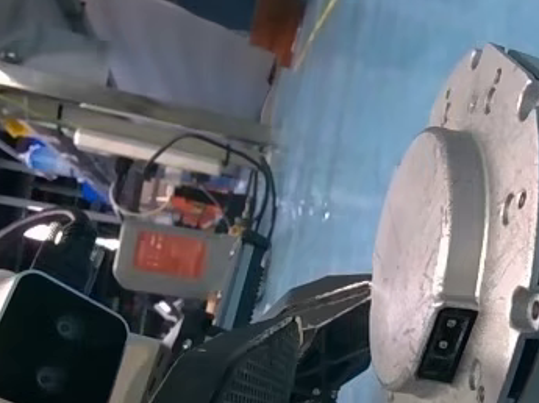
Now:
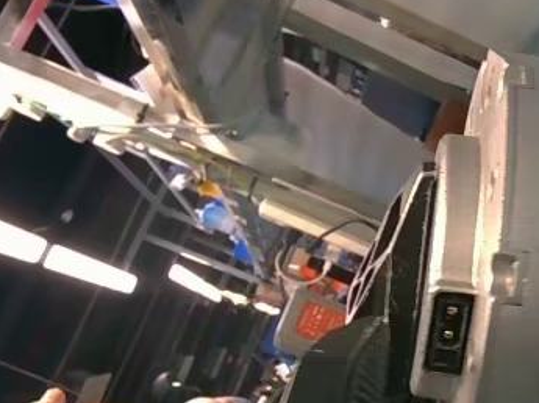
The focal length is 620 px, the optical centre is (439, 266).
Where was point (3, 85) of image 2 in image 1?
out of view
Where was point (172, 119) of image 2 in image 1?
out of view
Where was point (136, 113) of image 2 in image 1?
out of view
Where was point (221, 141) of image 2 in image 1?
out of view
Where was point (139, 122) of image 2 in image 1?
out of view
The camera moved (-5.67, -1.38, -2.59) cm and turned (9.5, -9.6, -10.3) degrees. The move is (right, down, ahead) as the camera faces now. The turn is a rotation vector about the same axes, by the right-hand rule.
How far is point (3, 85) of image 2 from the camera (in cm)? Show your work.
Match in image 1: out of view, so can't triangulate
Estimated depth ≈ 90.7 cm
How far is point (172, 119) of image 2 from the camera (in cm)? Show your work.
Match in image 1: out of view, so can't triangulate
Estimated depth ≈ 96.3 cm
